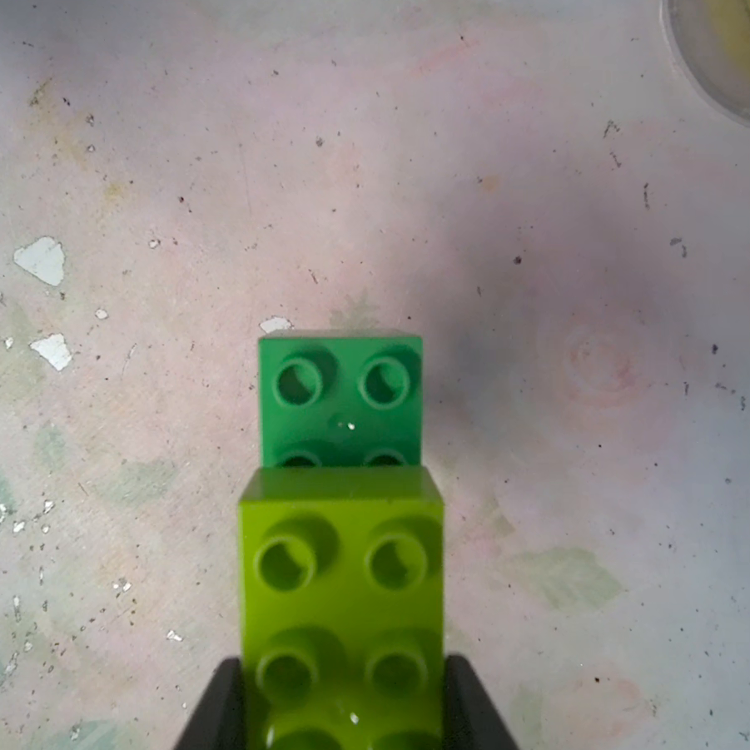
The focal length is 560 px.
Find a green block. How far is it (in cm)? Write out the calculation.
Location: (342, 531)
Edge pixels: (242, 654), (442, 653)
Apparent size = √((442 - 242)² + (654 - 653)²) = 200 px
Actual size ≈ 3.0 cm
Depth = focal length · actual size / apparent size = 560 · 3.0 / 200 = 8.4 cm
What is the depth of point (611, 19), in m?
0.24
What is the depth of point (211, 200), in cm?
24.0
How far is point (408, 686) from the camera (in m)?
0.08
